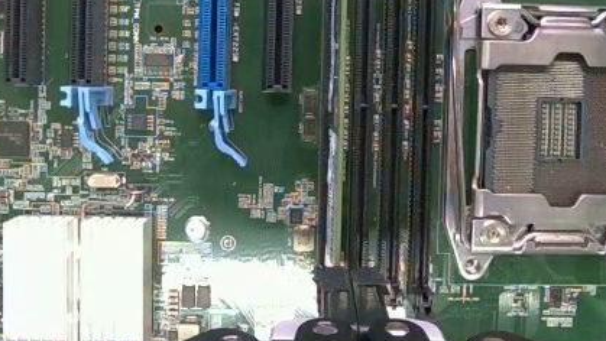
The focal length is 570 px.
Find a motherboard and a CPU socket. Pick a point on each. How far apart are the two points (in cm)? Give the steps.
Motherboard: pixel (226, 28), depth ≈ 18.4 cm
CPU socket: pixel (569, 166), depth ≈ 19.2 cm
Difference across the image ≈ 12.3 cm
Depth difference = 19.2 - 18.4 = 0.8 cm
Straight-line distance = √(difference across the image² + depth difference²) = √(12.3² + 0.8²) = 12.3 cm
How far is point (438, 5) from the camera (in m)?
0.191
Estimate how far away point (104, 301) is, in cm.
18.0
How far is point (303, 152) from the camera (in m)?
0.190
